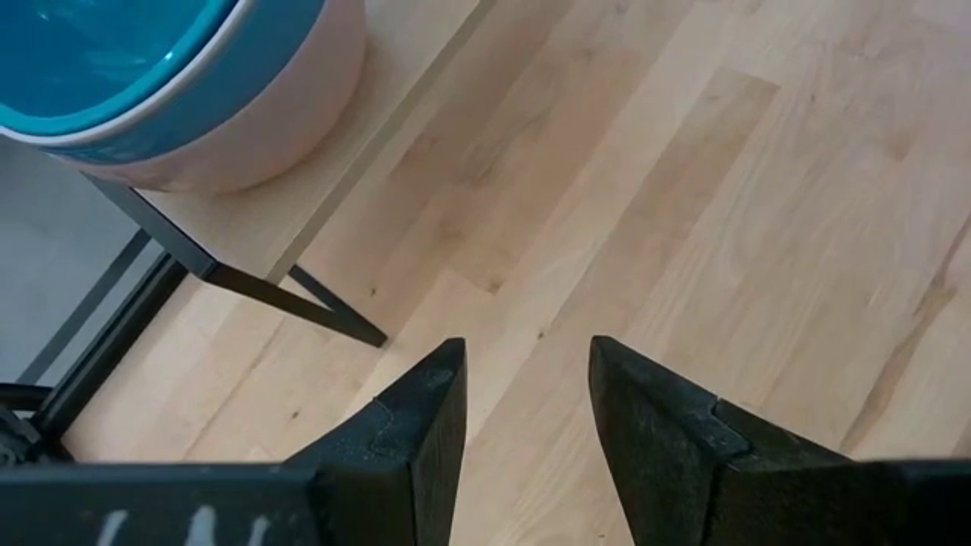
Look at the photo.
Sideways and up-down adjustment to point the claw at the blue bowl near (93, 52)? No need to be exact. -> left by 7 inches, up by 3 inches
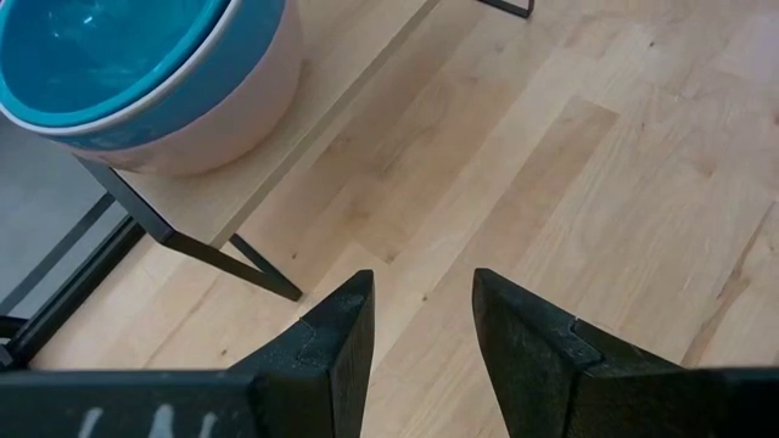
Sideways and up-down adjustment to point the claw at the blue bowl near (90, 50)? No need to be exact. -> left by 7 inches, up by 3 inches
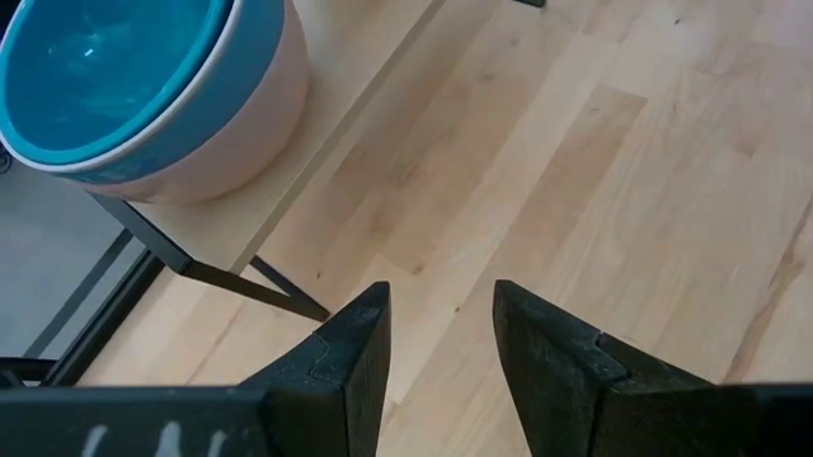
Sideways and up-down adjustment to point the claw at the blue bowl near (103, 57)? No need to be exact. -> left by 7 inches, up by 3 inches
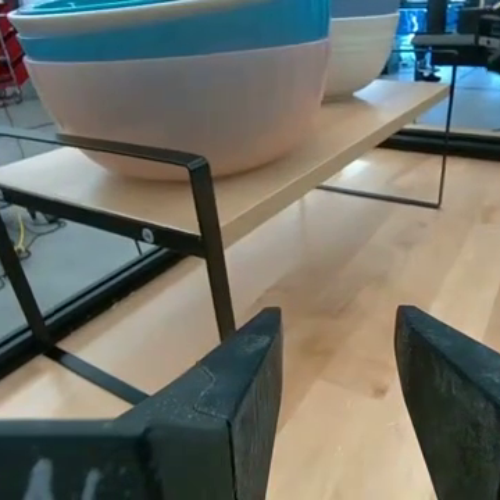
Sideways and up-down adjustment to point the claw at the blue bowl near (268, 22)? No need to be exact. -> left by 1 inch, up by 3 inches
